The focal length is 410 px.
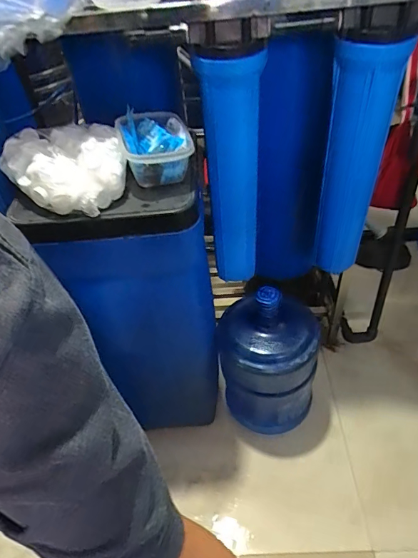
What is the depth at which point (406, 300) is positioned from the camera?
4.780 ft

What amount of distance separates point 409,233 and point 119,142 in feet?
4.44

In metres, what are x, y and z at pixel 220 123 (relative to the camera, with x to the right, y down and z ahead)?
(0.022, -0.293, 0.766)

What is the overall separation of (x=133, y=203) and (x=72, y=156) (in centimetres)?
13.0

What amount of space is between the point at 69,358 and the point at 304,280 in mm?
1381

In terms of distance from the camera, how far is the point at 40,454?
0.594 feet

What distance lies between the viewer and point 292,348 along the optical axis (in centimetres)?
95.5

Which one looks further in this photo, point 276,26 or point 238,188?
point 238,188

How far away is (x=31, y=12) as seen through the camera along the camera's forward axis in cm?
53.9

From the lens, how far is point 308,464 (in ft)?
3.57

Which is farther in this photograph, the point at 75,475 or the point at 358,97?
the point at 358,97

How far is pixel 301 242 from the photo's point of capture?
1500 millimetres

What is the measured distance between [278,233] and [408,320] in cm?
57.0

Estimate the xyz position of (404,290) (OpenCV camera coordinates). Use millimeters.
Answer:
(728, 41, 1510)

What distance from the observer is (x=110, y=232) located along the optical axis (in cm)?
69.3

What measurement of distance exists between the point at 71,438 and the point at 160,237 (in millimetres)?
512

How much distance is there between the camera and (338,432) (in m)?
1.13

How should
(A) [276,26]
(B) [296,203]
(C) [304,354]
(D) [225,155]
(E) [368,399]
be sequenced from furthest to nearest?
(B) [296,203], (E) [368,399], (C) [304,354], (D) [225,155], (A) [276,26]

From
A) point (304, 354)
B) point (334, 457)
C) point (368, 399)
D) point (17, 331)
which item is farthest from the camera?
point (368, 399)

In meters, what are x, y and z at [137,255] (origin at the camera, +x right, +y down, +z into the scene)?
(-0.125, -0.040, 0.708)

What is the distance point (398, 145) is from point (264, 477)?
88.2 cm

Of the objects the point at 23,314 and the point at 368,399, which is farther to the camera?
the point at 368,399

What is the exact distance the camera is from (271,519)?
1.02 meters
